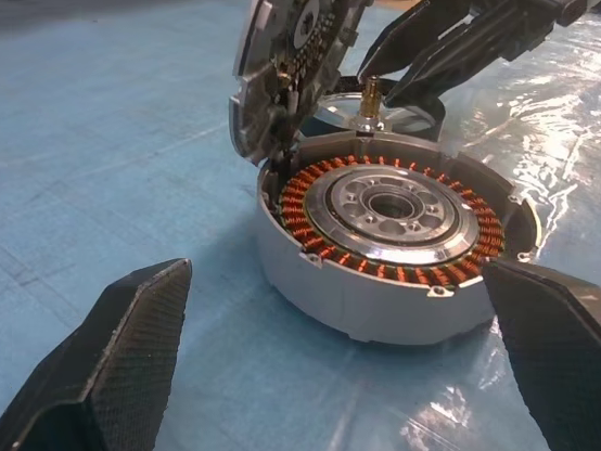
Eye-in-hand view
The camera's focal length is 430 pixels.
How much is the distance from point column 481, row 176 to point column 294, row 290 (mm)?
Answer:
~90 mm
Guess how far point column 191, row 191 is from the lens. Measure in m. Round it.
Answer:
~0.19 m
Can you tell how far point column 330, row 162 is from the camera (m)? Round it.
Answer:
~0.18 m
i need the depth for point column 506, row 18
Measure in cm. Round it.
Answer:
~20 cm
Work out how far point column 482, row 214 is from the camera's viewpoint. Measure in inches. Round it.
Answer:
~6 in
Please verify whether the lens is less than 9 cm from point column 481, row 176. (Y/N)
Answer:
N
